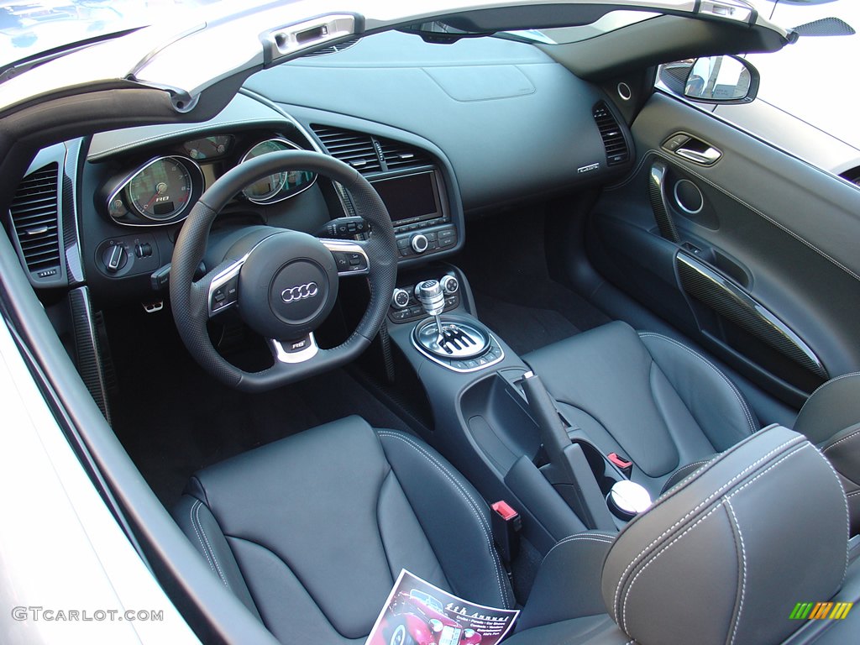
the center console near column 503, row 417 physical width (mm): 200
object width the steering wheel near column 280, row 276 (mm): 351
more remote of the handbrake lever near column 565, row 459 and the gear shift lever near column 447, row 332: gear shift lever
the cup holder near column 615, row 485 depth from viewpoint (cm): 165.4
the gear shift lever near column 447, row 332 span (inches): 6.5
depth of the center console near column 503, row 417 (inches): 72.8
